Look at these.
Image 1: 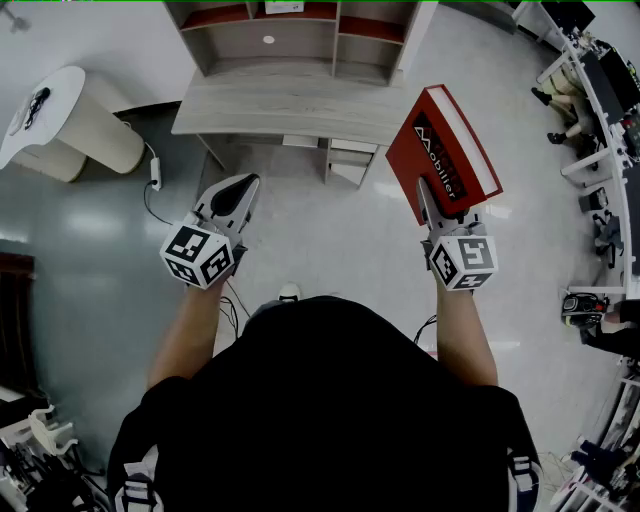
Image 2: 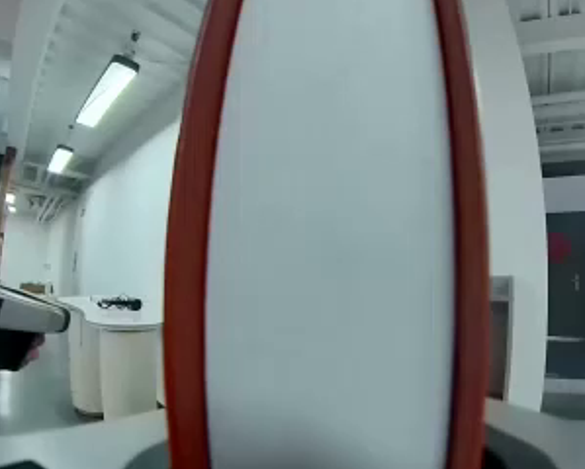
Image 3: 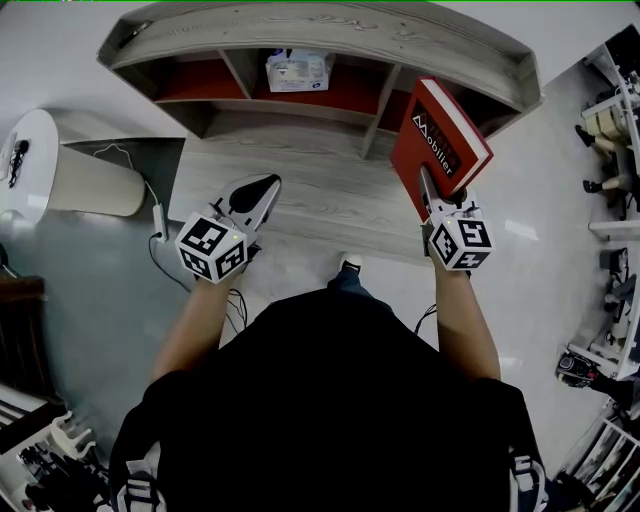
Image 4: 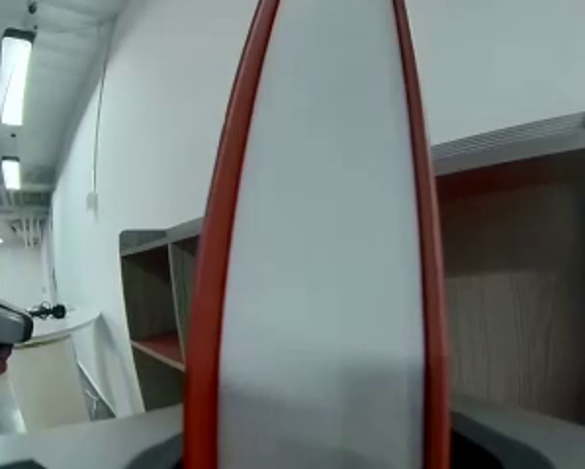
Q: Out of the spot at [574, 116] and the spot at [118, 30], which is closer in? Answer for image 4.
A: spot at [574, 116]
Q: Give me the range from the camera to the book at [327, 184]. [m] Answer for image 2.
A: 0.053
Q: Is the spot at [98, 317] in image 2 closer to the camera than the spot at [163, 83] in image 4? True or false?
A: False.
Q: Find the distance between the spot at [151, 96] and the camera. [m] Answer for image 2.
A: 2.706
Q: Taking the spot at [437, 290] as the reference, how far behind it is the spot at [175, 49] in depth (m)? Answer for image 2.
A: 2.021
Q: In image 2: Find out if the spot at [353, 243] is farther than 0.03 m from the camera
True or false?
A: True.
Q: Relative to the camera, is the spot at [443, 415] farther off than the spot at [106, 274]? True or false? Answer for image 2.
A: False.
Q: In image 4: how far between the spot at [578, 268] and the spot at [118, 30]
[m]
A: 2.276
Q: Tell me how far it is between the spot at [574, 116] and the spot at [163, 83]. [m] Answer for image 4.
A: 1.050
